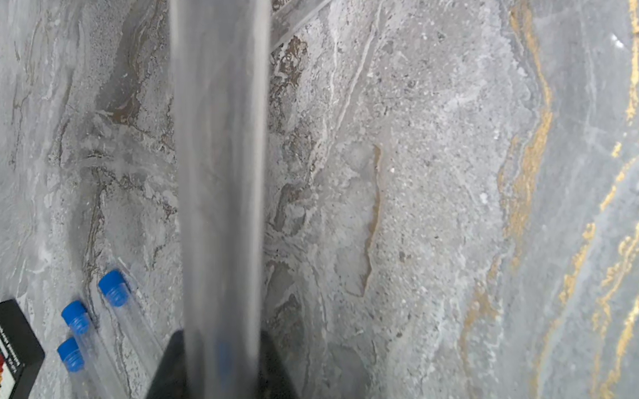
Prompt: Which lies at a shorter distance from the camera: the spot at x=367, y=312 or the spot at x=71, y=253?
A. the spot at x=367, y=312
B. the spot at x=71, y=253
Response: A.

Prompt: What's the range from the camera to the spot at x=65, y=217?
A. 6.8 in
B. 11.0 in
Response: B.

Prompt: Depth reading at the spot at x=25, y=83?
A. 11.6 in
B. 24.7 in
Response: A.

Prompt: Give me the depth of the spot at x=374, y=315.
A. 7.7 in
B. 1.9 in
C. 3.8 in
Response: A.

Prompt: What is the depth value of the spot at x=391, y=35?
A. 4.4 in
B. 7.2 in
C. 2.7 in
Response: B.

